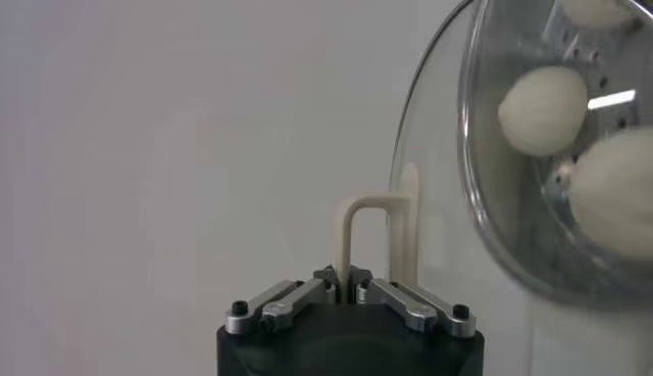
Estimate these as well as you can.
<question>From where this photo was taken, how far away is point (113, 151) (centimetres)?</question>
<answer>53.7</answer>
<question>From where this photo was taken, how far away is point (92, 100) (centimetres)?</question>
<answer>53.4</answer>
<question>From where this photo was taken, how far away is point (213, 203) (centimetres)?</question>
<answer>54.0</answer>
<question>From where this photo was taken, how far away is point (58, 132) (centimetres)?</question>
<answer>53.9</answer>
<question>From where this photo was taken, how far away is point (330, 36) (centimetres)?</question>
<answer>52.1</answer>
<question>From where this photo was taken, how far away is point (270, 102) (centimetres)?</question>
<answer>52.8</answer>
